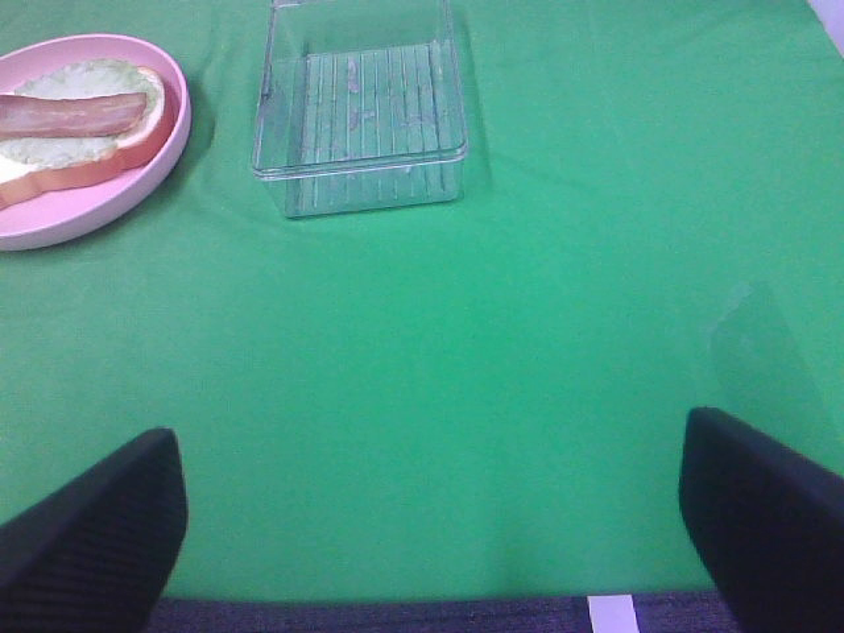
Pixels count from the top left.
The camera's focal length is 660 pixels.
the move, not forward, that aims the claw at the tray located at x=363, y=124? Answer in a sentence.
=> The gripper is lined up with the tray once it moves 3 cm left and 2 cm up.
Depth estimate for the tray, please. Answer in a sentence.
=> The distance between the lens and the tray is 48 cm.
